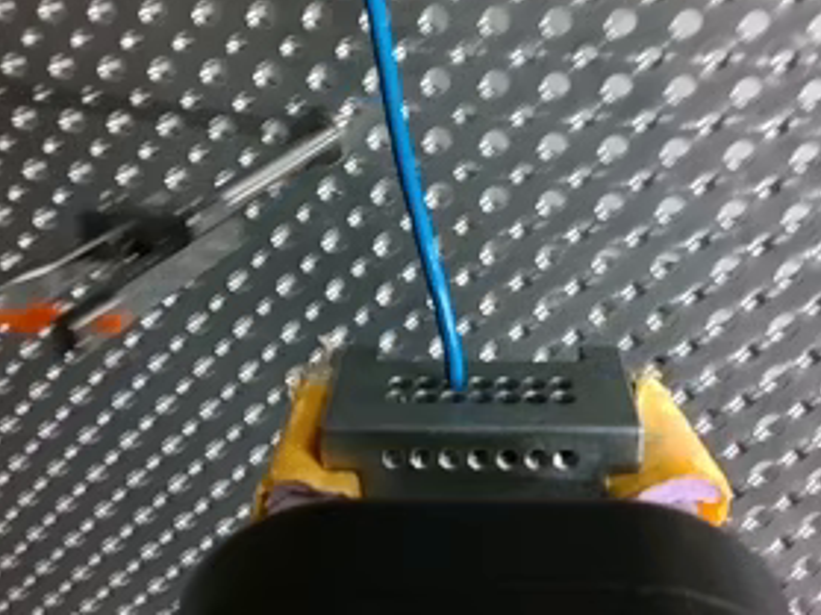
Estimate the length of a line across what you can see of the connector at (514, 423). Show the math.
Physical size ≈ 4.1 cm
Edges: (322, 423), (637, 423)
Apparent size = 637 - 322 = 315 px
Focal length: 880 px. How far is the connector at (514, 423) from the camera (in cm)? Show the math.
Depth = focal length * physical size / apparent size = 880 * 4.1 / 315 = 11.5 cm
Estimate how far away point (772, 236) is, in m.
0.29
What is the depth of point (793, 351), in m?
0.31
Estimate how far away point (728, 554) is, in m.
0.08
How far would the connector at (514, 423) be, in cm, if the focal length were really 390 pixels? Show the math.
Depth = focal length * physical size / apparent size = 390 * 4.1 / 315 = 5.1 cm
